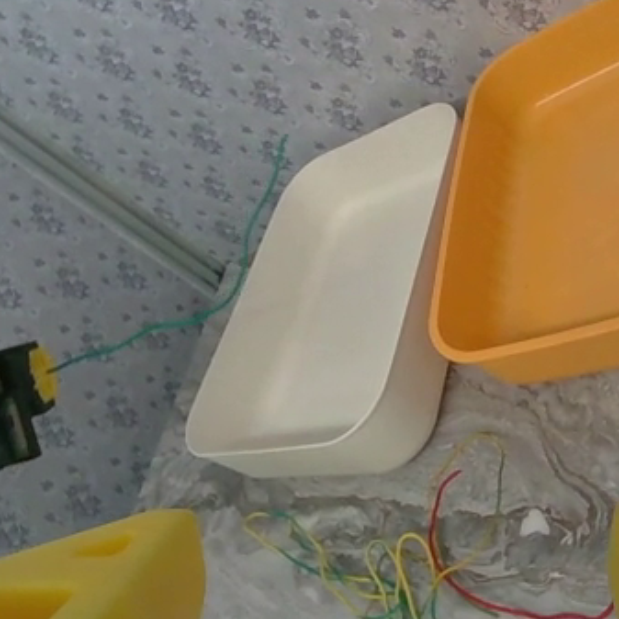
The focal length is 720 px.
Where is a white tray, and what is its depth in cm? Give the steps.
Position in the image: (324, 384)
Opposite edges: (288, 475), (444, 104)
Span in pixels = sqrt((444 - 288)**2 + (475 - 104)**2) = 402 px
Actual span ~ 38.4 cm
Depth = focal length * actual span / span in pixels = 720 * 38.4 / 402 = 68.8 cm
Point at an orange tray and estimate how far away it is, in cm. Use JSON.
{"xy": [612, 221], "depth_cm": 56.3}
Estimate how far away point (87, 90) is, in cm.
82.7
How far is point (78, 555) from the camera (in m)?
0.08
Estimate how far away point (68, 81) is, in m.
0.82
